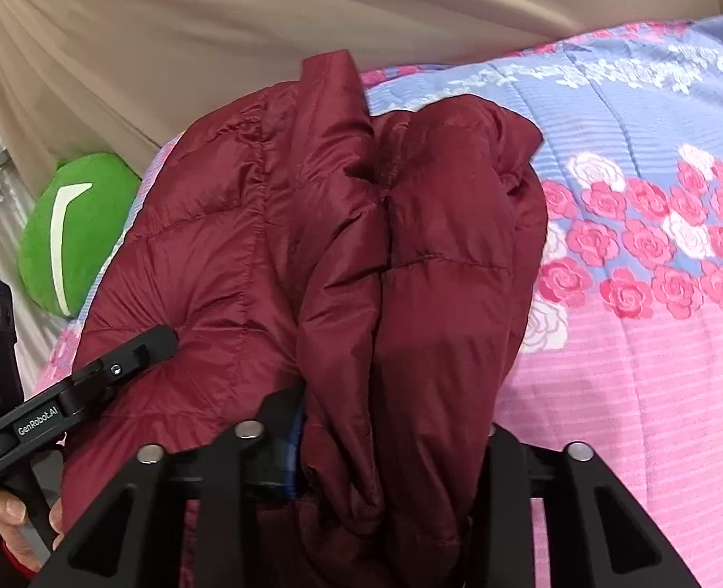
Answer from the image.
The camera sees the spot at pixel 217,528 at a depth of 0.045 meters.
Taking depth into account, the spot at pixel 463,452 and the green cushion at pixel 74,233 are 0.697 meters apart.
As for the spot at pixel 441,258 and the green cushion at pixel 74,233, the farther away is the green cushion at pixel 74,233.
